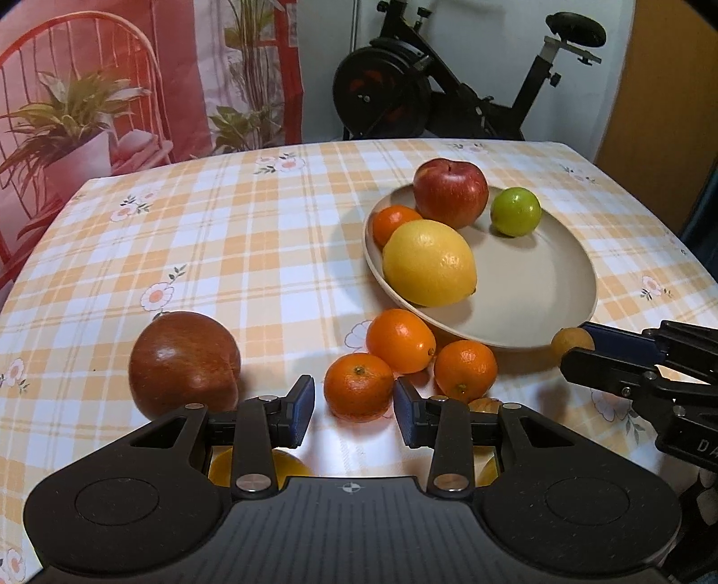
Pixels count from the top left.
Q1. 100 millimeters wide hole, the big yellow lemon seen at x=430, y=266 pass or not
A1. yes

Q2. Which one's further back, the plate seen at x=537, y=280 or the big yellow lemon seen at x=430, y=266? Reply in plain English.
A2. Seen from the camera, of the plate seen at x=537, y=280 and the big yellow lemon seen at x=430, y=266 the further one is the plate.

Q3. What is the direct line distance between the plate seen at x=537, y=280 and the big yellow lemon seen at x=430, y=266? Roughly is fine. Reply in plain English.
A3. Measured in 3D, the distance from the plate seen at x=537, y=280 to the big yellow lemon seen at x=430, y=266 is 117 millimeters.

